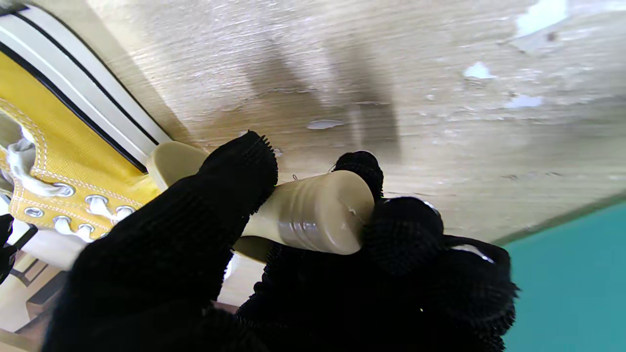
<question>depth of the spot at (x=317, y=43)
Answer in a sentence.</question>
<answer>The z-distance from the camera to the spot at (x=317, y=43) is 11.2cm.</answer>
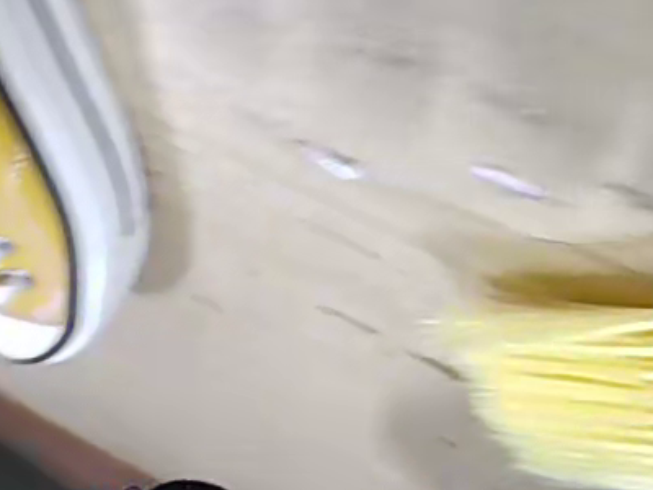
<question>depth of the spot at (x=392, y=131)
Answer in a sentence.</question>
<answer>The z-distance from the camera to the spot at (x=392, y=131) is 21.2cm.</answer>
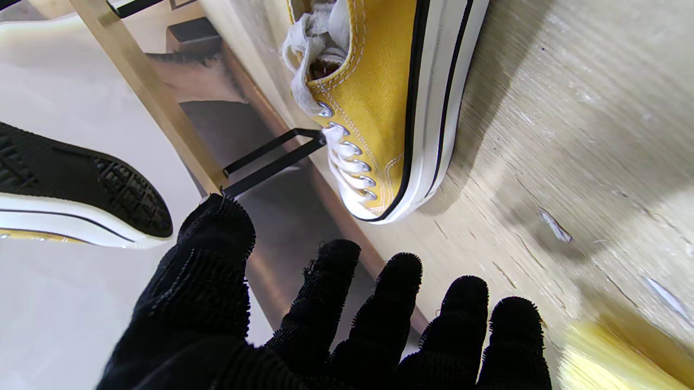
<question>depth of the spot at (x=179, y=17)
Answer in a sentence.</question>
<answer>The z-distance from the camera to the spot at (x=179, y=17) is 73.9cm.</answer>
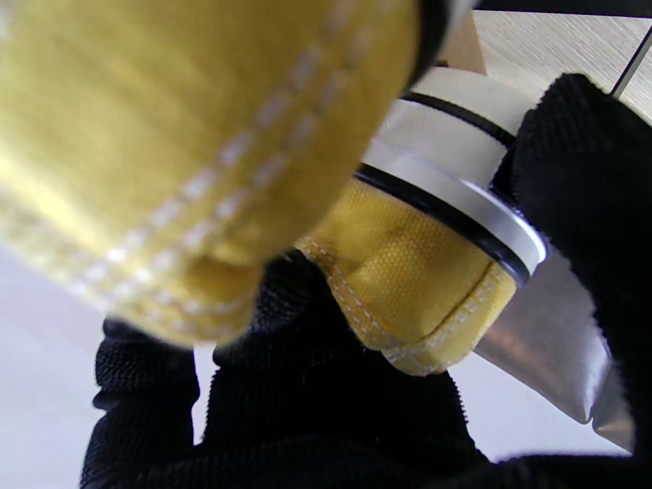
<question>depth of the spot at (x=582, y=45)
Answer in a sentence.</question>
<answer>The z-distance from the camera to the spot at (x=582, y=45) is 24.8cm.</answer>
